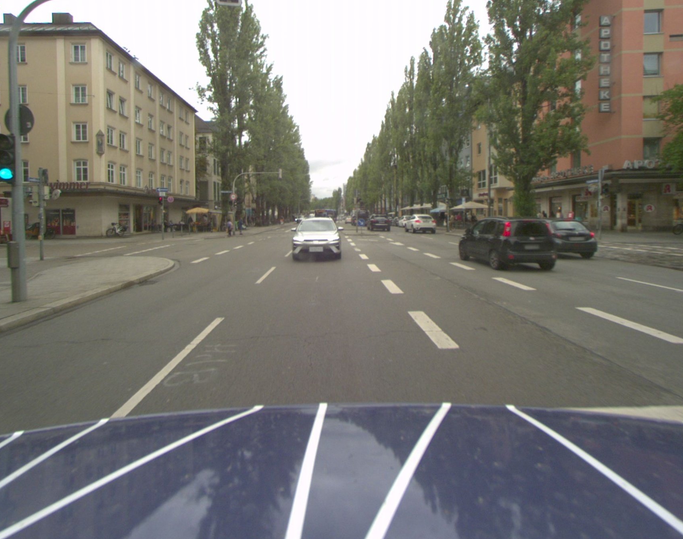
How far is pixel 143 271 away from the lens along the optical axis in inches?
448

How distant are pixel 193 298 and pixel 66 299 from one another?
2.61m

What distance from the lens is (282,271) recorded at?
1145cm

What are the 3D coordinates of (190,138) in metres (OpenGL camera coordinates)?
(-19.66, 16.87, -44.14)

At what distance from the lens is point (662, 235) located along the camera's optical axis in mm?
24188

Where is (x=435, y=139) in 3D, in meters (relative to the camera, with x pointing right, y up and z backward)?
(11.36, 15.94, -43.45)

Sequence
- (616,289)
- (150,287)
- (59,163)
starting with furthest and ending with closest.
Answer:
1. (59,163)
2. (150,287)
3. (616,289)

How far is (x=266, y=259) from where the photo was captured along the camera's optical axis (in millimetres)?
14502

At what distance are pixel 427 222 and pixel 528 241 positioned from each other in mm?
21650

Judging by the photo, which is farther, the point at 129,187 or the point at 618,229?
the point at 129,187

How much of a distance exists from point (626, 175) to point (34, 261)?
110 feet

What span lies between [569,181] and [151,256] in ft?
98.5

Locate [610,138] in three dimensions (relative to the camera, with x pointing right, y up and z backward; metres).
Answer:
(19.29, 9.55, -26.25)

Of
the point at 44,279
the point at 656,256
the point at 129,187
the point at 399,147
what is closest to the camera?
the point at 44,279

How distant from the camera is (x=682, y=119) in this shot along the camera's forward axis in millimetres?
23542

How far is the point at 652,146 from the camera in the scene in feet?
84.4

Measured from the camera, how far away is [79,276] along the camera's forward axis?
10.6m

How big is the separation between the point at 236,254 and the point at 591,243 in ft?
44.9

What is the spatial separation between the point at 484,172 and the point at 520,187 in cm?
2541

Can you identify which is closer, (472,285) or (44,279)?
(472,285)

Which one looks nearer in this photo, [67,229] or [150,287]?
[150,287]

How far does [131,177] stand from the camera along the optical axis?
30.9 m

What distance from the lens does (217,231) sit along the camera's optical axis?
122 feet
